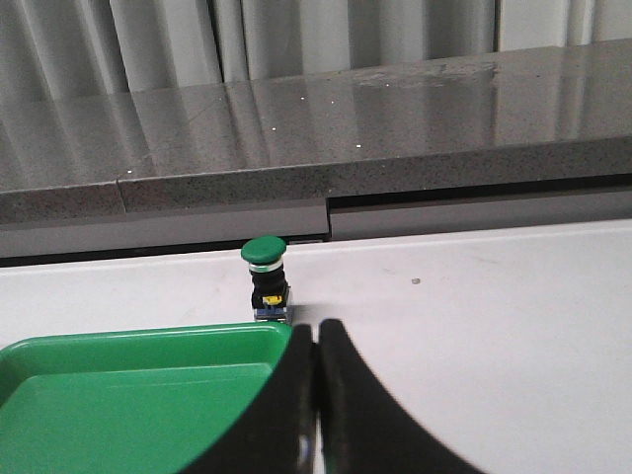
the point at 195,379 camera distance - 385 millimeters
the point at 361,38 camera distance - 1081 millimeters
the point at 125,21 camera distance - 1069 millimeters
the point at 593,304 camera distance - 412 millimeters
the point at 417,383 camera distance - 354 millimeters
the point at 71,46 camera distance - 1131 millimeters
